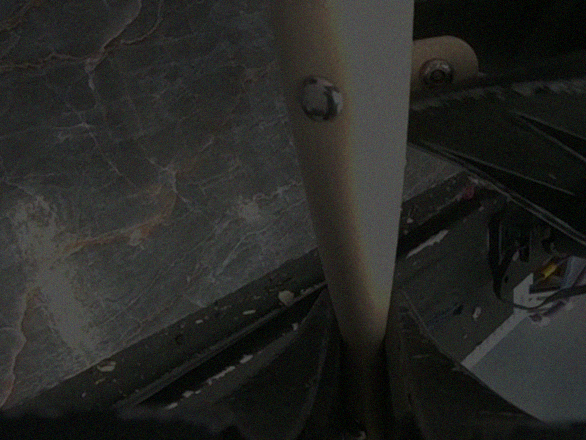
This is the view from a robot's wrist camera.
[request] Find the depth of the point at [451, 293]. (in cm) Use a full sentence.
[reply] The photo places the point at [451, 293] at a depth of 40.2 cm.
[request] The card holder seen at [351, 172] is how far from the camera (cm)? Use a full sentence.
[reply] The card holder seen at [351, 172] sits 8.8 cm from the camera.
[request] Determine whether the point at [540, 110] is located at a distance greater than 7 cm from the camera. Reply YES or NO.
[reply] YES
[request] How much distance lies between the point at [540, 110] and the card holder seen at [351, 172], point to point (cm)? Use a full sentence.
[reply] As the crow flies, the point at [540, 110] to the card holder seen at [351, 172] is 9.3 cm.
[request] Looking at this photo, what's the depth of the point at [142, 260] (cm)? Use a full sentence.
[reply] The camera's distance to the point at [142, 260] comes out to 24.3 cm.
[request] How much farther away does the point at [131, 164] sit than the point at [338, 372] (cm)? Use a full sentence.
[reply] The range offset of the point at [131, 164] beyond the point at [338, 372] is 14.2 cm.
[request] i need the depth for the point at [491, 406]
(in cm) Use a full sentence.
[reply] Looking through the camera, the point at [491, 406] is about 7.4 cm away.
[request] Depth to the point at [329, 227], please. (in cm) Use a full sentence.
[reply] Measured from the camera, the point at [329, 227] is 9.4 cm away.
